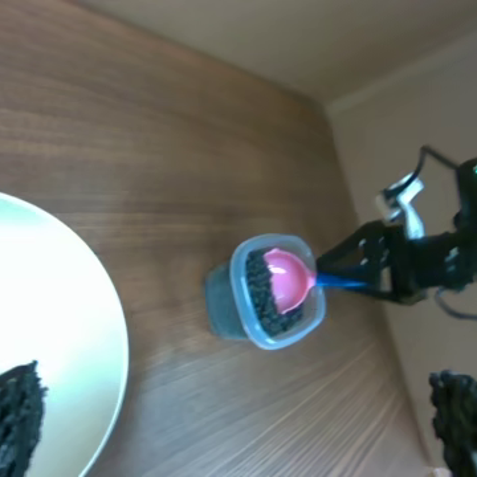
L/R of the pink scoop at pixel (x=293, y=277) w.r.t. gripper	right
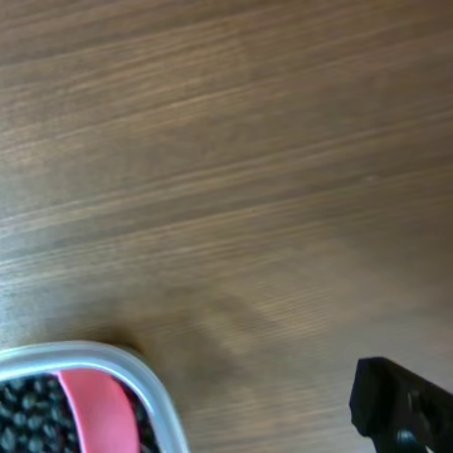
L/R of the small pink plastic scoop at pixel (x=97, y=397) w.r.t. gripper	left
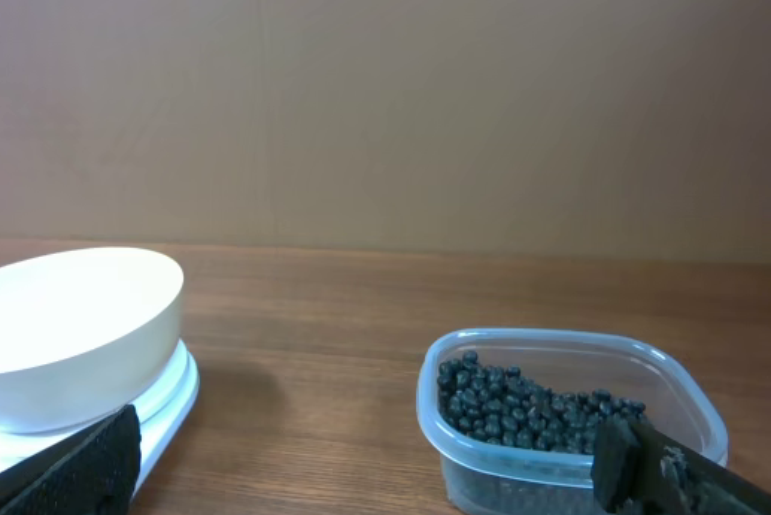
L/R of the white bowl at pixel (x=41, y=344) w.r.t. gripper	left
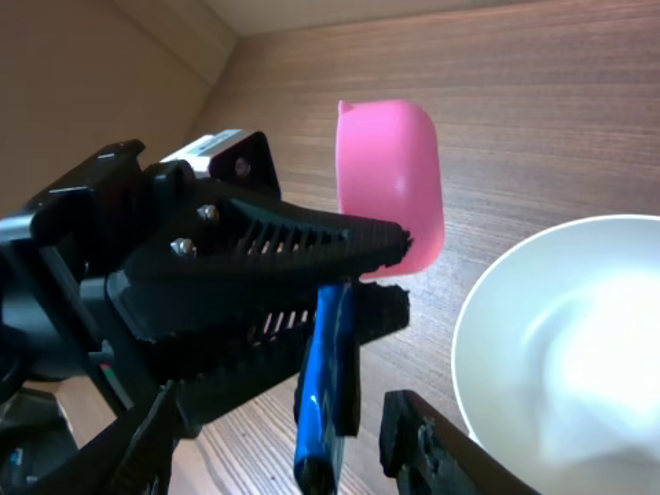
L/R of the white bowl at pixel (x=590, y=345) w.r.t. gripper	right
